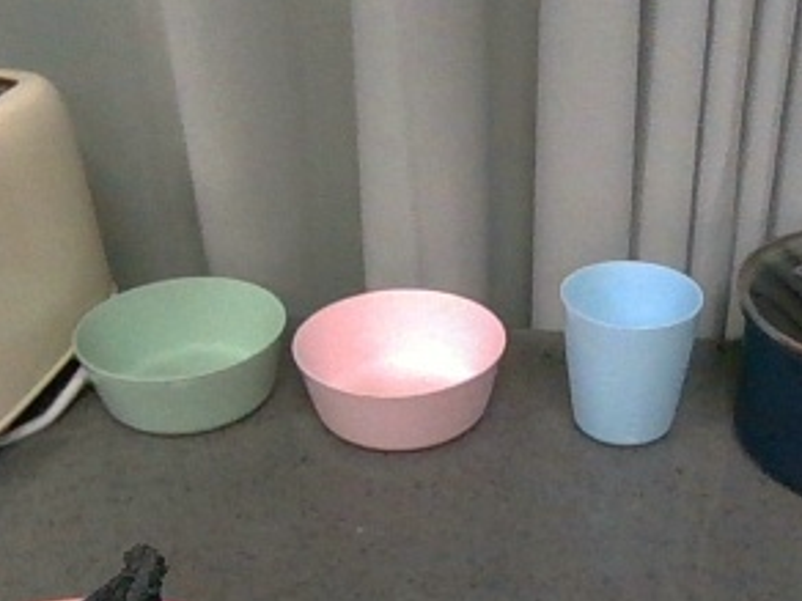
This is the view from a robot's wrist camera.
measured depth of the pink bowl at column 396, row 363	64.5cm.
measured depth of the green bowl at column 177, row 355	65.6cm.
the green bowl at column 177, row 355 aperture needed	10.9cm.
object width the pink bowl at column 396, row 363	11.1cm.
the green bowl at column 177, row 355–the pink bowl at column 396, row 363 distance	13.4cm.
